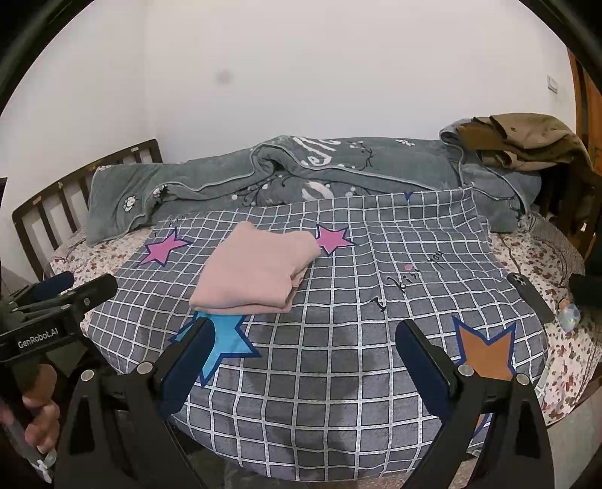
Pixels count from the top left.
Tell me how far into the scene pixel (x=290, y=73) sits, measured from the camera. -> 78.9 centimetres
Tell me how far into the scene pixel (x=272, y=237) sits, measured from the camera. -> 50.2 centimetres
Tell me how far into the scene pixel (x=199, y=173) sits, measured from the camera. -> 75.8 centimetres
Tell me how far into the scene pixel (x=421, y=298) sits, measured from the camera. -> 34.8 centimetres
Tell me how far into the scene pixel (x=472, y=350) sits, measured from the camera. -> 25.3 centimetres
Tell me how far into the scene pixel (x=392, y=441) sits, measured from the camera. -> 20.8 centimetres
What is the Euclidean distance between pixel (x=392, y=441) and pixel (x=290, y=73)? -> 120.1 centimetres
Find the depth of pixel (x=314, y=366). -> 29.4 centimetres
